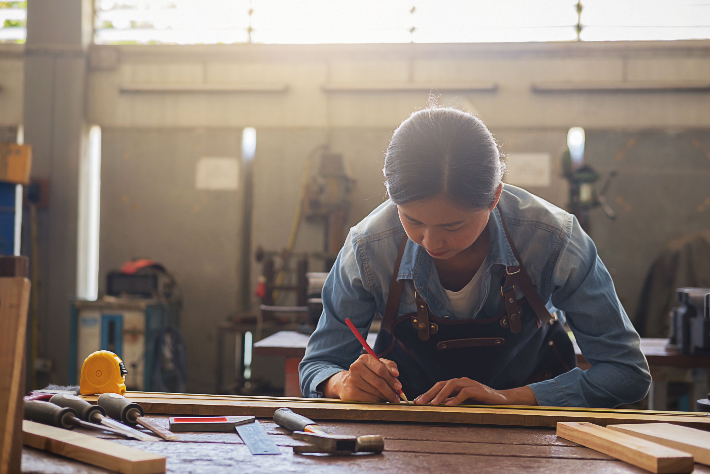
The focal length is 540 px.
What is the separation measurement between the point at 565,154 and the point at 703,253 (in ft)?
4.10

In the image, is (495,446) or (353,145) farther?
(353,145)

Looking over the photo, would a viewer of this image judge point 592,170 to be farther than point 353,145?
No

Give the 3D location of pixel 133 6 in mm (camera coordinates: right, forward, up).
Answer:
(-1975, 4816, 2052)

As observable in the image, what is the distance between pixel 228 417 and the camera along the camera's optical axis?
102 centimetres

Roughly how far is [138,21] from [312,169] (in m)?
2.07

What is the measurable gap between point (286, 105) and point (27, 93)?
7.36 feet

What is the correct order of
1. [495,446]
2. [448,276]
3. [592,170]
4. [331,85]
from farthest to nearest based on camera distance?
1. [331,85]
2. [592,170]
3. [448,276]
4. [495,446]

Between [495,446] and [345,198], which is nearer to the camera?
[495,446]

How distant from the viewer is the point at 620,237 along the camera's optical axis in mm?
4402

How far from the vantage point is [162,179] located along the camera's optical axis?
15.5ft

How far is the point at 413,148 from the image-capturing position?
1.18m

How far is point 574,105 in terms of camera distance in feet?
14.7

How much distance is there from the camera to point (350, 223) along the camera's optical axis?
4.54m

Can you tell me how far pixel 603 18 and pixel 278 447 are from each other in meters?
4.75

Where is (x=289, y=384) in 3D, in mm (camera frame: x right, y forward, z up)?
(-266, 2207, -604)

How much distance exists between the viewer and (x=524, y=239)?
1364 mm

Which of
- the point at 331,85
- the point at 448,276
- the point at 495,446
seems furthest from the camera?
the point at 331,85

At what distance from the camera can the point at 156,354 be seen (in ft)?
13.8

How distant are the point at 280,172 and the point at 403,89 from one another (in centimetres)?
126

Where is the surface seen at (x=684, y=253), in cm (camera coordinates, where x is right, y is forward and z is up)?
(246, 403, -13)

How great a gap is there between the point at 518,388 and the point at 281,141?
3.74 meters

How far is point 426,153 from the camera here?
1.17m
